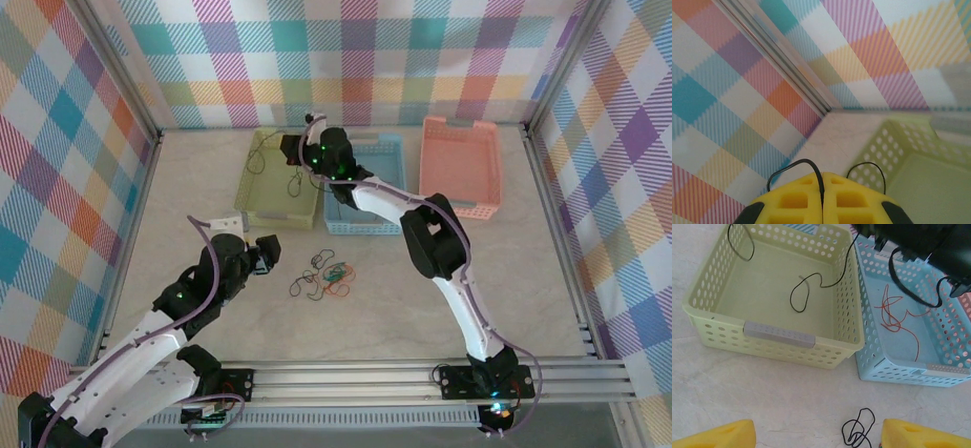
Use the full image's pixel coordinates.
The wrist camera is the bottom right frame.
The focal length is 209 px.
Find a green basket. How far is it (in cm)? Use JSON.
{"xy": [777, 336], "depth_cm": 22.6}
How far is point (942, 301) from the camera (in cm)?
42.7
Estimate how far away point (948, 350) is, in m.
0.399
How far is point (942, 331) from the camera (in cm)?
41.7
